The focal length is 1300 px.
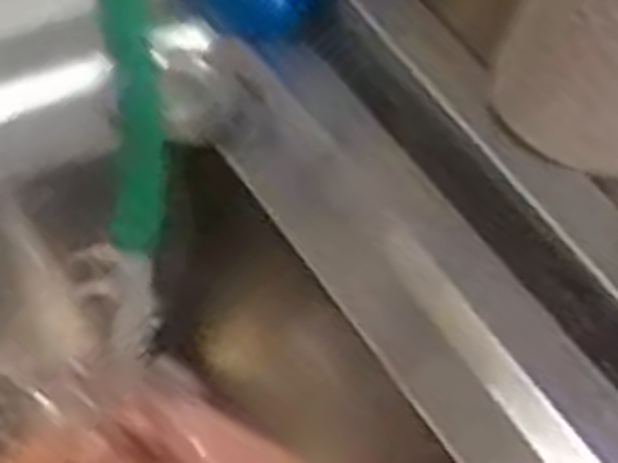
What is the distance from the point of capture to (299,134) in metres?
0.85

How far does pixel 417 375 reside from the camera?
2.443ft

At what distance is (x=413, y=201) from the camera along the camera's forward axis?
0.82 m

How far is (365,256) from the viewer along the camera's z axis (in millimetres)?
794

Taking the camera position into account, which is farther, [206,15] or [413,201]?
[206,15]

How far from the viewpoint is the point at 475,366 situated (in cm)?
75.2

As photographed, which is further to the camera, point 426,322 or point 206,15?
point 206,15

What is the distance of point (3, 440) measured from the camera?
1.606ft

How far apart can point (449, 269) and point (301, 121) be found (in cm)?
14.4

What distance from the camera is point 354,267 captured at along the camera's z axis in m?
0.79

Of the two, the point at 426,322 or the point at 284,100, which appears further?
the point at 284,100

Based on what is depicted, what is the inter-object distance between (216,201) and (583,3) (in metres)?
0.27

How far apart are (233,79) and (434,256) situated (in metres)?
0.19

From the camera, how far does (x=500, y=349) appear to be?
0.76 metres

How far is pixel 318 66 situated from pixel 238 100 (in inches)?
2.22

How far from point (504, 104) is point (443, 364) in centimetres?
17.2

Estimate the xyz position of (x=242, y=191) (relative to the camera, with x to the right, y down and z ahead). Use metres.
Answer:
(-0.043, -0.026, 0.830)

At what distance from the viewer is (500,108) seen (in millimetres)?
820

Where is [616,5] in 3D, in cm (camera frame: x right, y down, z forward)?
(16.3, -12.2, 73.8)

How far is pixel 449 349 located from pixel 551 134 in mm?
149

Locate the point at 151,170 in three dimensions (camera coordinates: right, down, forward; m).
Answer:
(-0.068, -0.027, 0.557)
